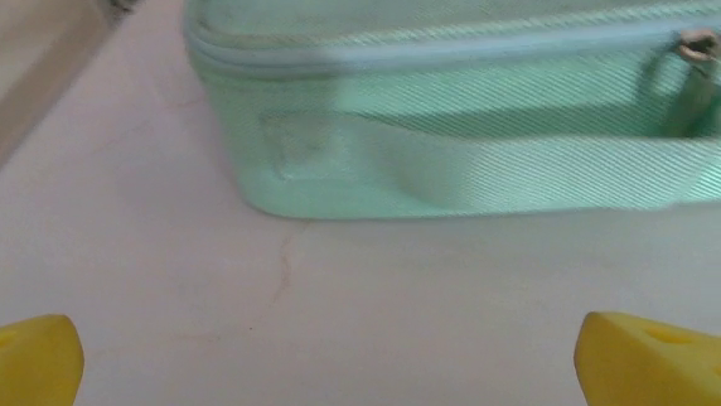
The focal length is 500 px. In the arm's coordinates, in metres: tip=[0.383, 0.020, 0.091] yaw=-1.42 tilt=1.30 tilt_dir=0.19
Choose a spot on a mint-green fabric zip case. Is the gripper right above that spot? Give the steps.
Mint-green fabric zip case: at (427, 35)
Where the gripper would land: below the image
Error right in the image ≈ 0.032 m
Error up in the image ≈ 0.086 m
Image right, in the arm's axes = (cos(yaw), sin(yaw)) = (cos(-1.42), sin(-1.42)) = (0.150, -0.989)
Image up, in the arm's axes = (-sin(yaw), cos(yaw)) = (0.989, 0.150)
Move = error right × image right + error up × image up = 0.032 × (0.150, -0.989) + 0.086 × (0.989, 0.150) = (0.090, -0.019) m
Goal = tip + move = (0.383, 0.020) + (0.090, -0.019) = (0.473, 0.001) m
Length of the move = √(0.090² + (-0.019)²) = 0.092 m
Lined up (within 0.02 m)? 0.092 ≥ 0.02, so no
